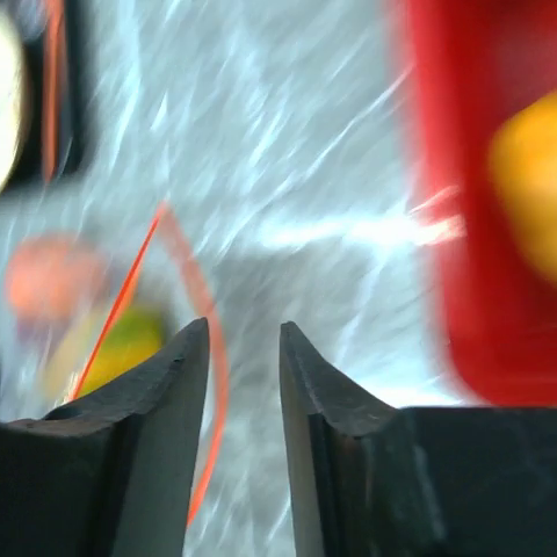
Q: Is the fruit at pixel 555,168 within a radius of 0.06 m around the gripper fingertips?
A: No
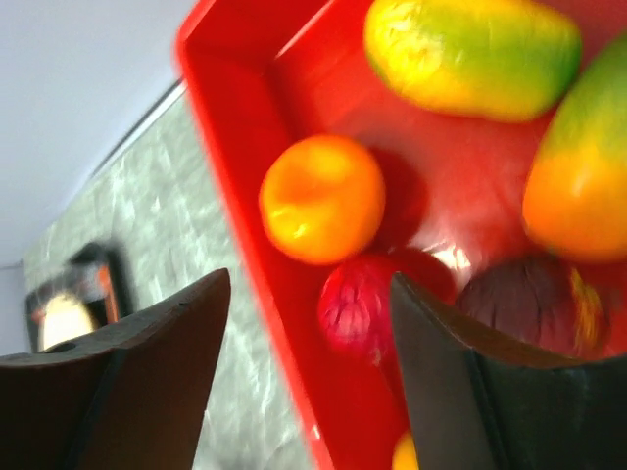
Q: Is the orange fruit at pixel 323,190 within a radius of 0.046 m around the gripper fingertips?
A: No
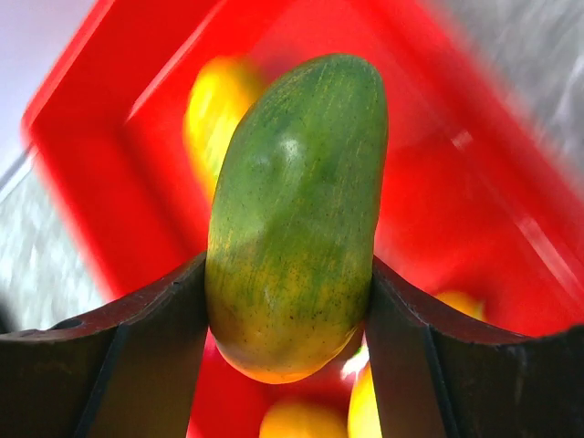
Q: Is the fruit at pixel 295,213 within a radius of 0.07 m around the gripper fingertips?
A: Yes
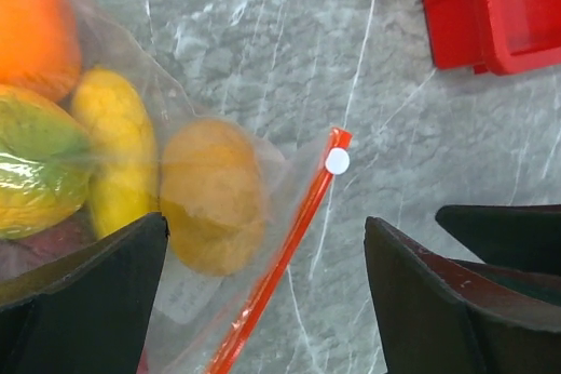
Q: Is the orange fruit at pixel 5,11 within a radius of 0.09 m around the gripper fingertips?
A: No
